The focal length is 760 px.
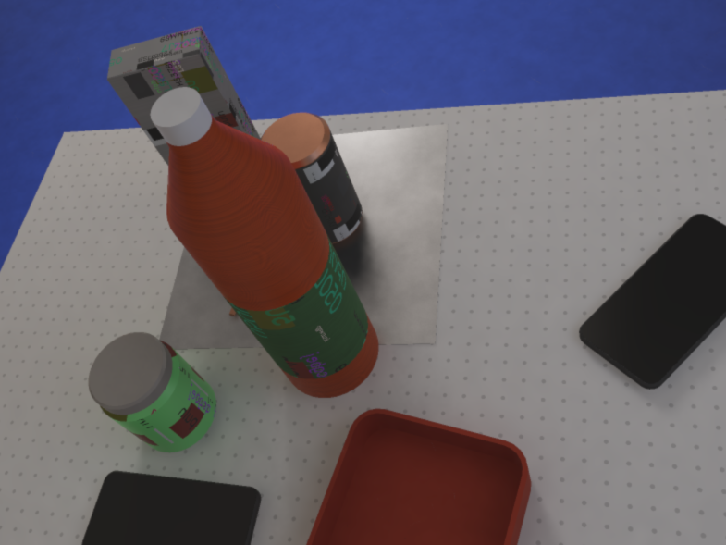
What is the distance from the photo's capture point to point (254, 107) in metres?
2.038

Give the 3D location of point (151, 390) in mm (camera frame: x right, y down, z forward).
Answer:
(-163, 91, 586)

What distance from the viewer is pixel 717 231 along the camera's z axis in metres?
0.638

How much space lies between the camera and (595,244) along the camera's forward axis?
0.670m

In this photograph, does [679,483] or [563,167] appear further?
[563,167]

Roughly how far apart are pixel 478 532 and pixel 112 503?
30.9cm

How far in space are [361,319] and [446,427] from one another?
0.360 feet

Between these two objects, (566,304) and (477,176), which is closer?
(566,304)

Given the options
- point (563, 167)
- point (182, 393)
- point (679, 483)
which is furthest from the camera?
point (563, 167)

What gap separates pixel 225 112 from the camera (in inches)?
27.73

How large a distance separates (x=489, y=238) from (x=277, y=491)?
11.52 inches

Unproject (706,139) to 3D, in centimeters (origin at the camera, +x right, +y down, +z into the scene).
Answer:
(31.6, -12.3, 70.0)

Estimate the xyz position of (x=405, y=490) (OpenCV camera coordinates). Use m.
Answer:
(0.033, 0.170, 0.592)

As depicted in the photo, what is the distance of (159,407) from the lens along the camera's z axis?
1.961 feet

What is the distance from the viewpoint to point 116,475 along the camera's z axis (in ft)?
2.155

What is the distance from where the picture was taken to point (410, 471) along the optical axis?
0.600 metres

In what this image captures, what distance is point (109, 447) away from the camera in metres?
0.683

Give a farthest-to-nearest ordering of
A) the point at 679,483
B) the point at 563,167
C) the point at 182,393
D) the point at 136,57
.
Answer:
the point at 563,167
the point at 136,57
the point at 182,393
the point at 679,483

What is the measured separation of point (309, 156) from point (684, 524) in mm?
401

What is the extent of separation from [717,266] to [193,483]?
1.534 ft

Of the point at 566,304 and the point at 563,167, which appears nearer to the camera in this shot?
the point at 566,304

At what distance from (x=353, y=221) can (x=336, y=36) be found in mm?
1509

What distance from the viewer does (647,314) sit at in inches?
24.19
